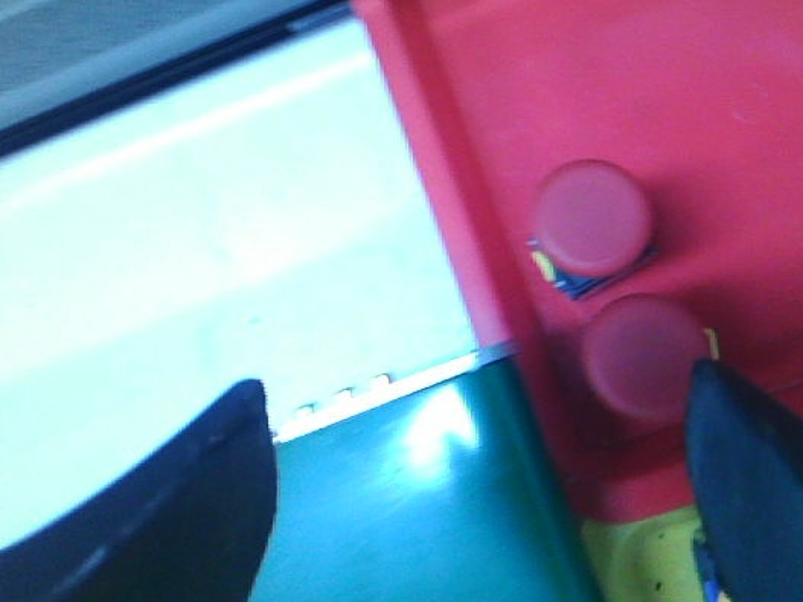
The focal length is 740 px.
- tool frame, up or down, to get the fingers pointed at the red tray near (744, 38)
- up
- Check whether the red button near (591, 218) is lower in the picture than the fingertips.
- no
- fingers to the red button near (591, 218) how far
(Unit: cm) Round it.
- 12 centimetres
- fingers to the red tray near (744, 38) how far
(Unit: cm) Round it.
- 23 centimetres
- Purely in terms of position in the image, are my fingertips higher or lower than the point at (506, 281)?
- lower
